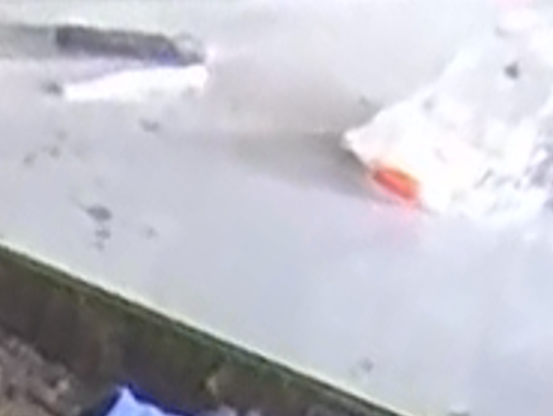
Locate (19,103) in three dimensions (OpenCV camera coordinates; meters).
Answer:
(-0.218, -0.089, 1.503)

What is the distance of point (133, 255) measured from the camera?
1475 millimetres

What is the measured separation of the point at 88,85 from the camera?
1.492m

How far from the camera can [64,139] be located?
4.855 feet

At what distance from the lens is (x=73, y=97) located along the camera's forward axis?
4.885 ft

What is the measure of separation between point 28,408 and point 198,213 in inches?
14.89

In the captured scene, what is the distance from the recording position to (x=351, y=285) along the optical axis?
141.7 cm

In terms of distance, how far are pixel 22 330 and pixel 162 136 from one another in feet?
1.007

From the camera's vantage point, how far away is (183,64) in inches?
58.76

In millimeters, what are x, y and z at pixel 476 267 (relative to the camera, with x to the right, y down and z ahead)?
(150, 45, 1329)

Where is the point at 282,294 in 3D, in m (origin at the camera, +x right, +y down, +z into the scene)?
(0.005, 0.072, 1.460)

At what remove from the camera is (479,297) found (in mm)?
1359

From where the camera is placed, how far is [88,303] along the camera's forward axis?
1123 millimetres

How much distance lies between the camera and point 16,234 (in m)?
1.556

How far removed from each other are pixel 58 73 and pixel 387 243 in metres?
0.338

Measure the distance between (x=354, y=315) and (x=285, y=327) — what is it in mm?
76
